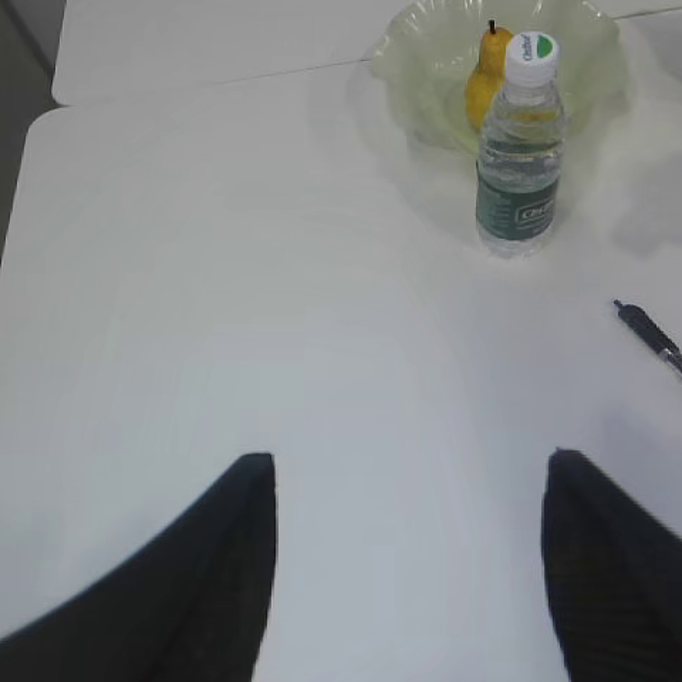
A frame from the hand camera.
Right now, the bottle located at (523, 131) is 15 inches from the gripper tips.
